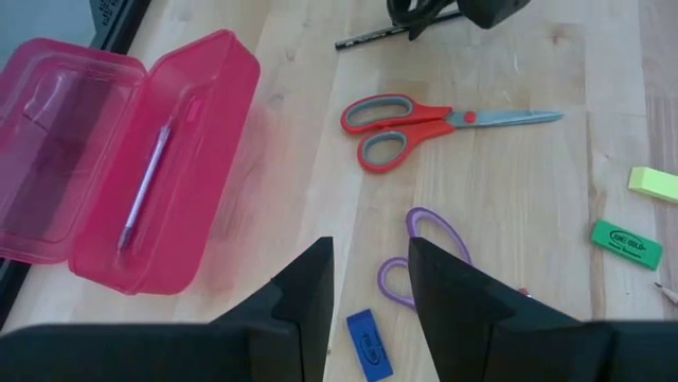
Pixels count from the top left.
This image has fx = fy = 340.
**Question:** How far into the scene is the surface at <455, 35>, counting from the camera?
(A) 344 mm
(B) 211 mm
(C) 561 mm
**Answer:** (A) 344 mm

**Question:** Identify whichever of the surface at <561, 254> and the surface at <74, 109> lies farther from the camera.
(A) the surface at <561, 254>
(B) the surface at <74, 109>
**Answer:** (B) the surface at <74, 109>

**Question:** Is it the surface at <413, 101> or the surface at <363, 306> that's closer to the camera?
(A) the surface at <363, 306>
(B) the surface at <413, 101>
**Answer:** (A) the surface at <363, 306>

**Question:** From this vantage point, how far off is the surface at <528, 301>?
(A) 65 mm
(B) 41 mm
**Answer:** (A) 65 mm

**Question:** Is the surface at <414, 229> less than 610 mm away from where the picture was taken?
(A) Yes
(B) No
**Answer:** (A) Yes

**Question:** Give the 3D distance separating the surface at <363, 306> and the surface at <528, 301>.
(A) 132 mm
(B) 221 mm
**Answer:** (B) 221 mm

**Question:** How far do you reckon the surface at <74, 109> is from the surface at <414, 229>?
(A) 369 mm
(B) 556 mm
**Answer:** (A) 369 mm

